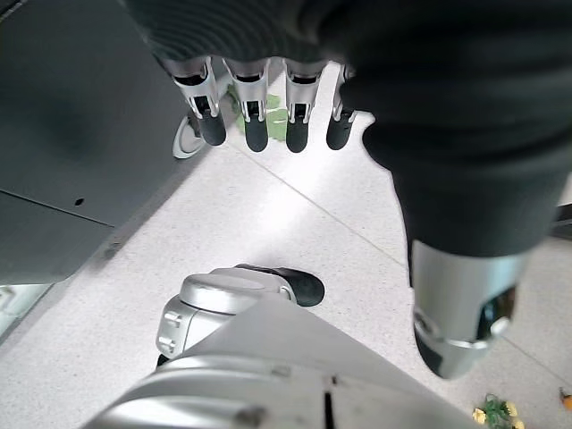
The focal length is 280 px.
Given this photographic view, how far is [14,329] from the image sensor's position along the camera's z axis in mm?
509

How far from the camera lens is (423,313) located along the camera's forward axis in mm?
80

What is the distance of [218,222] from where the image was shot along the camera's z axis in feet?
1.993

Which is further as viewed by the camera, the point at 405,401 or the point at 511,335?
the point at 511,335

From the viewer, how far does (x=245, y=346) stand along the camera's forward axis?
0.357 ft

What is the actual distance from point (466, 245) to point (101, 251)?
2.150ft

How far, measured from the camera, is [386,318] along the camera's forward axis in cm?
57.0

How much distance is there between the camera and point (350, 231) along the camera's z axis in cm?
62.5

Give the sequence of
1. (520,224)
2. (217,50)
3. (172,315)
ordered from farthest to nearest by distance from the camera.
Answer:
(172,315) > (217,50) > (520,224)

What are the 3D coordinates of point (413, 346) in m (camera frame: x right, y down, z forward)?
(0.239, 0.229, 0.556)

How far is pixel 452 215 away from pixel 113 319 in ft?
2.027

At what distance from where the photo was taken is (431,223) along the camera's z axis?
6.4 cm

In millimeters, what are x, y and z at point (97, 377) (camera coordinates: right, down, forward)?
(-343, 259, 496)

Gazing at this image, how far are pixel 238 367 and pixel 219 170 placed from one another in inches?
24.10

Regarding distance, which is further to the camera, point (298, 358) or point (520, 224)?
point (298, 358)

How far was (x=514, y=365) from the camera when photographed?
0.558 metres

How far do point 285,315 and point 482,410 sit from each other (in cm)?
56.6

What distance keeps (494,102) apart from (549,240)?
840mm

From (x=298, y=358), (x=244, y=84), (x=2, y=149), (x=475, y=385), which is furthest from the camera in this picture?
(x=475, y=385)

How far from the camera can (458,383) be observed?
0.539m

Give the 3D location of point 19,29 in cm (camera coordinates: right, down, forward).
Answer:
(-20.8, -15.3, 20.8)

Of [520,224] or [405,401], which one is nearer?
[520,224]

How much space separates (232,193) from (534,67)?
619mm
